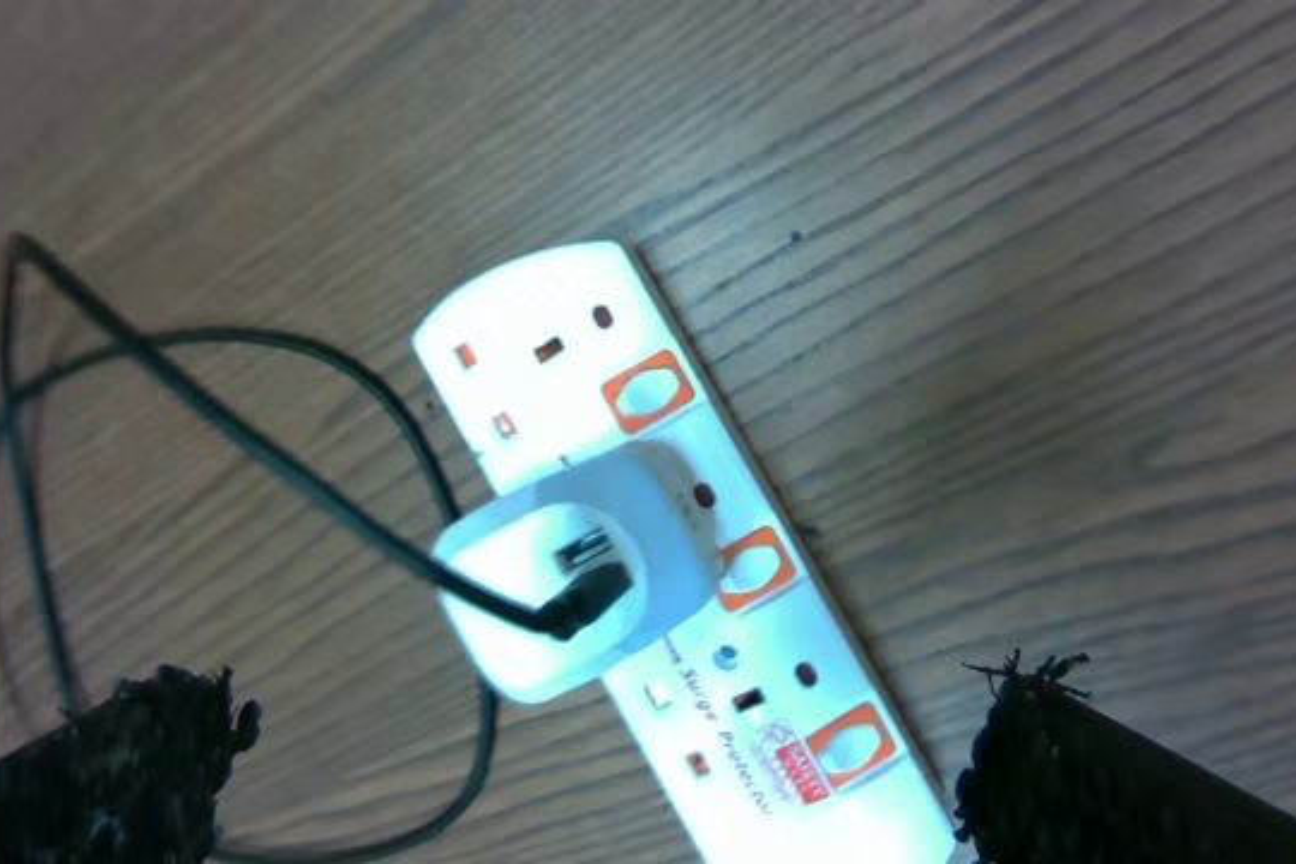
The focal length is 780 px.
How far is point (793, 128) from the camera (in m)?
0.211
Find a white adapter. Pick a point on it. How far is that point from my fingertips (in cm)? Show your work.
Where the fingertips would meet: at (610, 714), depth ≈ 9.5 cm
White adapter: at (596, 517), depth ≈ 17.8 cm
Forward = object depth − fingertip depth = 17.8 − 9.5 = 8.3 cm
Right of the fingertips ≈ -0.3 cm
Down from the fingertips ≈ -1.5 cm
Total distance = √(forward² + right² + down²) = √(8.3² + (-0.3)² + (-1.5)²) = 8.4 cm
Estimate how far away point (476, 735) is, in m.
0.264
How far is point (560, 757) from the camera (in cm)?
25.7
